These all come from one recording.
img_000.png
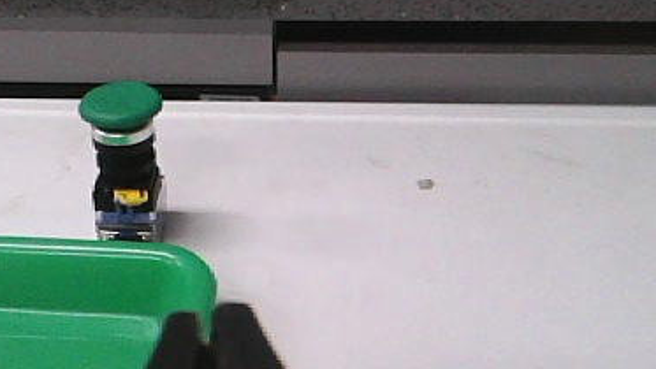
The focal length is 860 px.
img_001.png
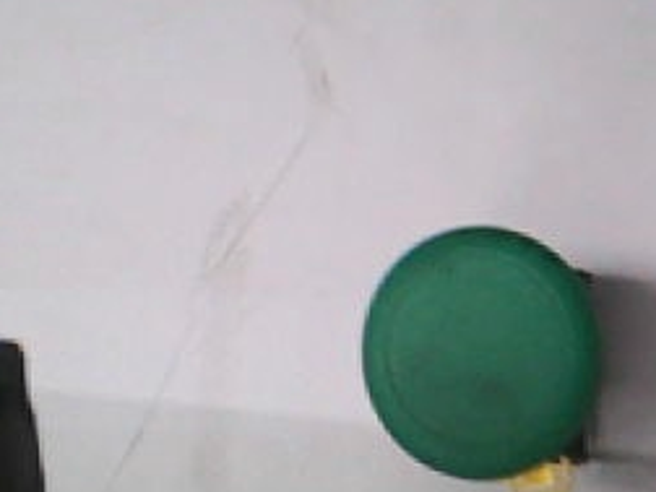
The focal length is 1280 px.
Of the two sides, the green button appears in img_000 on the left.
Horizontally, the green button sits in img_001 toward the right.
